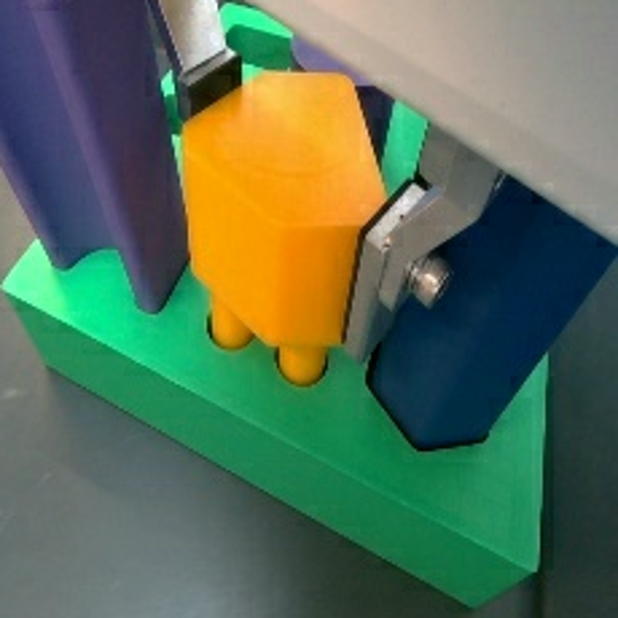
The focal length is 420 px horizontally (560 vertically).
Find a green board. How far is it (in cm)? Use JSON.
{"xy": [463, 522], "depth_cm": 14.4}
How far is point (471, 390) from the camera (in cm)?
13.4
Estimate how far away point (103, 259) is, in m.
0.197
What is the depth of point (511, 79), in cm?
6.1
